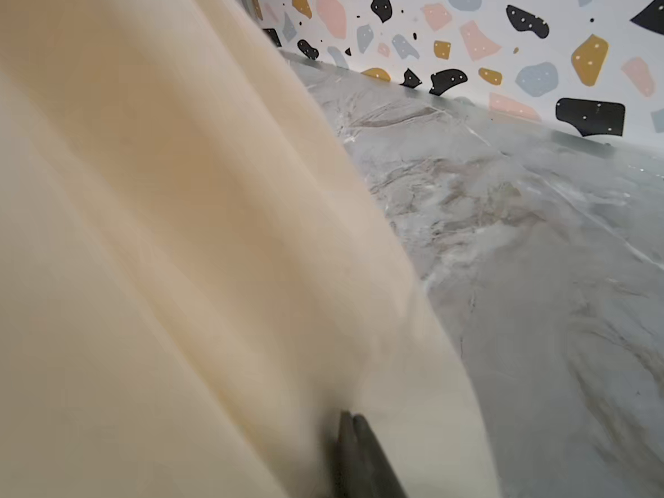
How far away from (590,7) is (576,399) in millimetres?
281

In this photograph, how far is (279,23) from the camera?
1.914 feet

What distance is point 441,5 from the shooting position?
385 millimetres

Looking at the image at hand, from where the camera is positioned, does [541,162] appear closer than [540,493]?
No

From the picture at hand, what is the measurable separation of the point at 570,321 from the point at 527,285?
0.107 ft

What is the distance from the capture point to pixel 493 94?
1.340 ft

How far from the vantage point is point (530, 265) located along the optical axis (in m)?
0.284

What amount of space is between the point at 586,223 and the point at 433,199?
113mm

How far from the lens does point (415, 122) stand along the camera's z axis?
16.16 inches

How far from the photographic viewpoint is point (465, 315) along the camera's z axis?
10.62 inches

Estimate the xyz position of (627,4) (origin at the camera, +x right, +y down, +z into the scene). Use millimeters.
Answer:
(224, -175, 291)

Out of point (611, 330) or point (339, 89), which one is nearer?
point (611, 330)

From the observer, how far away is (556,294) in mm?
267

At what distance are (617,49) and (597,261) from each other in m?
0.170

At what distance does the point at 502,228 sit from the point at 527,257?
30 millimetres

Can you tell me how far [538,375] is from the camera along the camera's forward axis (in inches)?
9.41

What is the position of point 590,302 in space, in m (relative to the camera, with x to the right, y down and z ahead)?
(0.167, 0.031, 0.260)

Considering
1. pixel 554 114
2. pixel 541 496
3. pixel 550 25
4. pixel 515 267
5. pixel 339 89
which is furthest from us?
pixel 339 89

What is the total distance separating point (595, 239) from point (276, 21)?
530 millimetres

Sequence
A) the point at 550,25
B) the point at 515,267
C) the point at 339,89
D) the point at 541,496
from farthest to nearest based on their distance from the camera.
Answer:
the point at 339,89
the point at 550,25
the point at 515,267
the point at 541,496

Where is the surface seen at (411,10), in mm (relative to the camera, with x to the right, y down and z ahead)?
(88, -249, 412)

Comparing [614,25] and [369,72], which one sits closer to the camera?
[614,25]

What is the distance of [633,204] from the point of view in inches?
11.76
